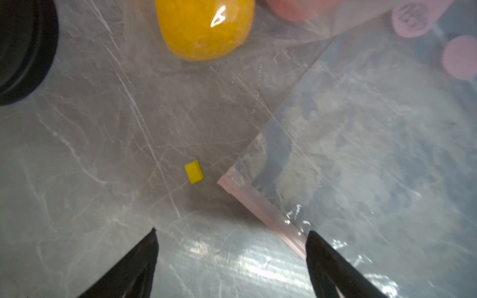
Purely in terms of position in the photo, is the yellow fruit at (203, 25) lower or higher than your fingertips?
higher
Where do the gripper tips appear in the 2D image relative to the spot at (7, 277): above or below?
above
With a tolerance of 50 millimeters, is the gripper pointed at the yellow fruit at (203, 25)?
no
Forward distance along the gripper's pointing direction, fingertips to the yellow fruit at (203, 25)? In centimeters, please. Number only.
4.6
